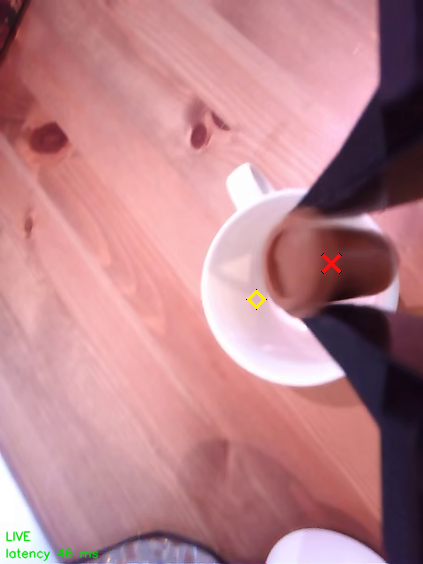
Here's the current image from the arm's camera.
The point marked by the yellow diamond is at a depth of 21.1 cm.
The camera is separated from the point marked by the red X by 9.4 cm.
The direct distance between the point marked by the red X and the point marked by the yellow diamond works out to 11.7 cm.
